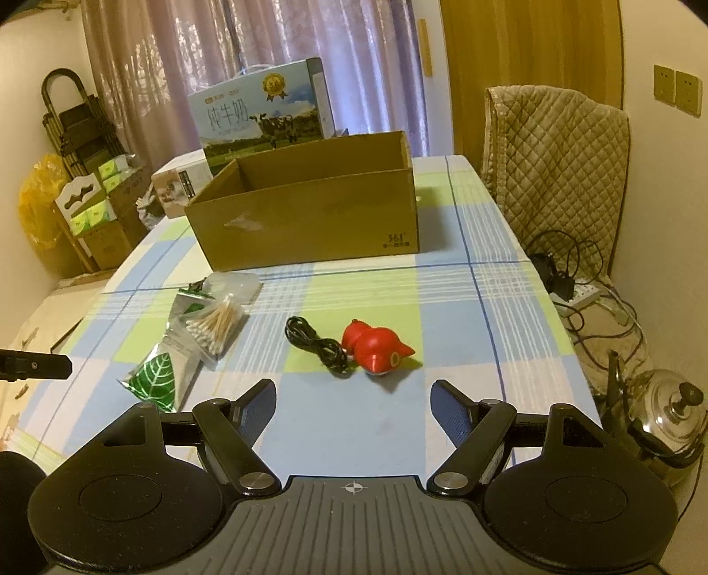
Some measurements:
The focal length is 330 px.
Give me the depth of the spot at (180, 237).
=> 25.7 in
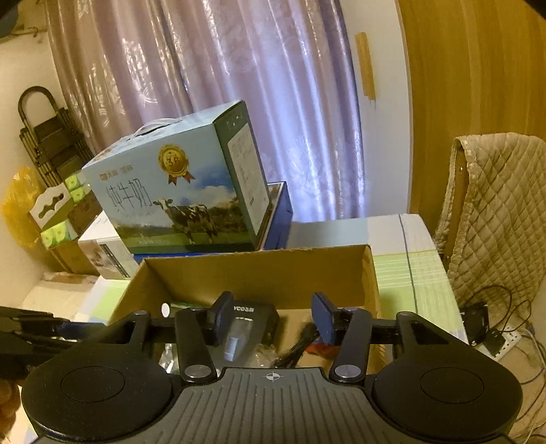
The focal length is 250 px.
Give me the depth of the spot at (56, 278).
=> 44.2 in
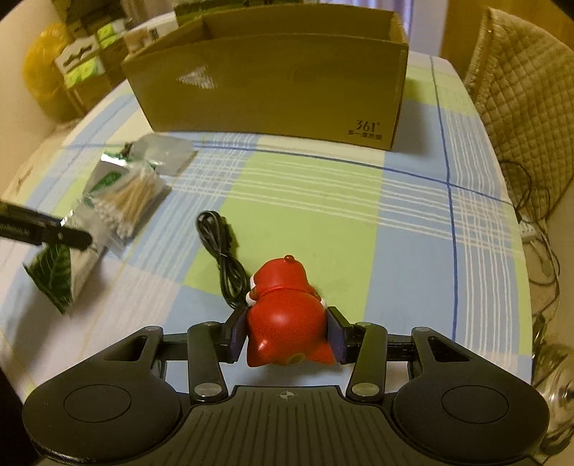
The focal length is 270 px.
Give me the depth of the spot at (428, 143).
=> 10.9 in
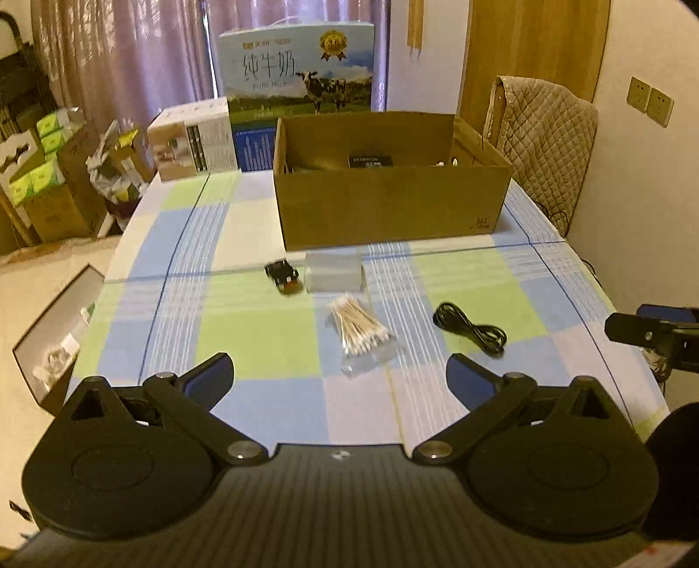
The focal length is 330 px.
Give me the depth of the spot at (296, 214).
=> 16.5 in
